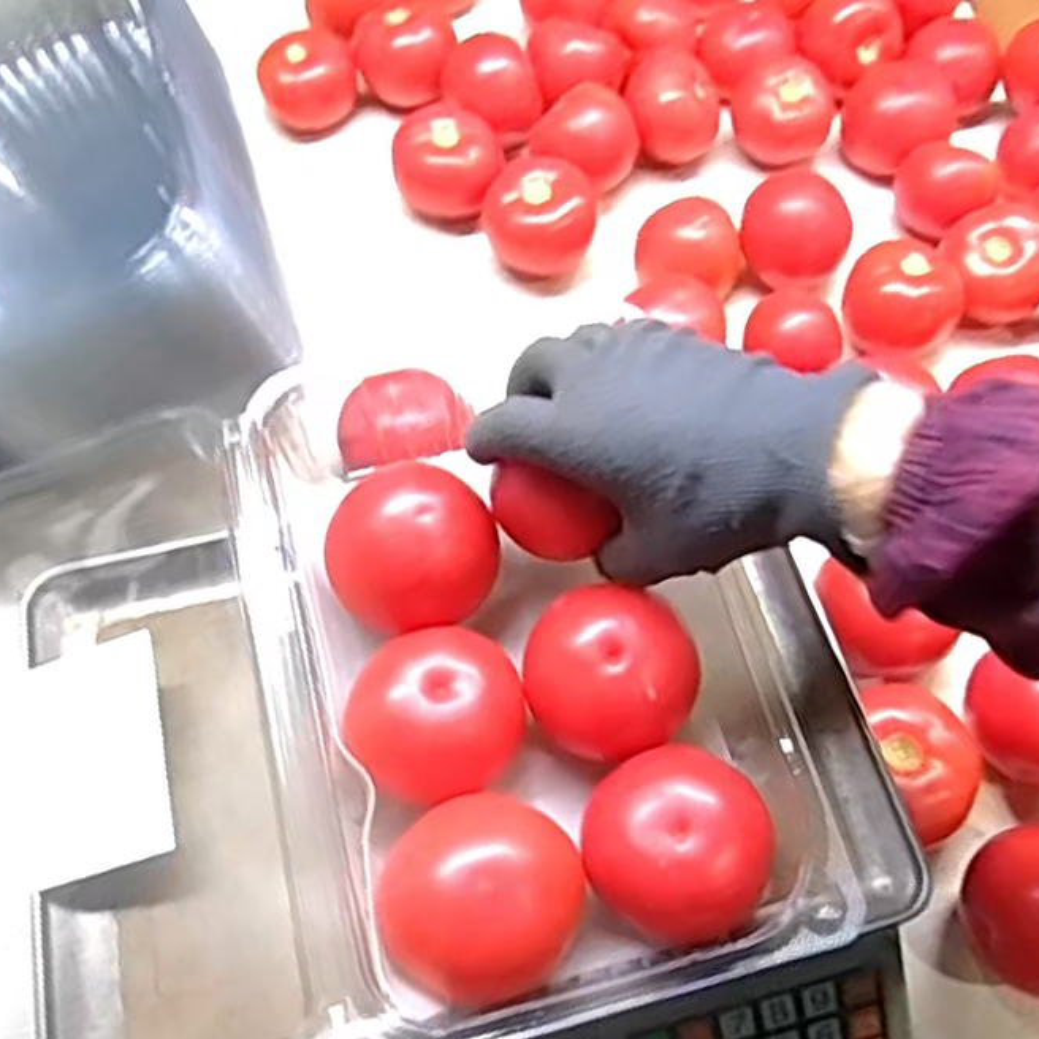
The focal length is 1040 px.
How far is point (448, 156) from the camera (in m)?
0.678
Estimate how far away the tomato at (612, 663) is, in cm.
41.3
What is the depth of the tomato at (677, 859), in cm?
38.5
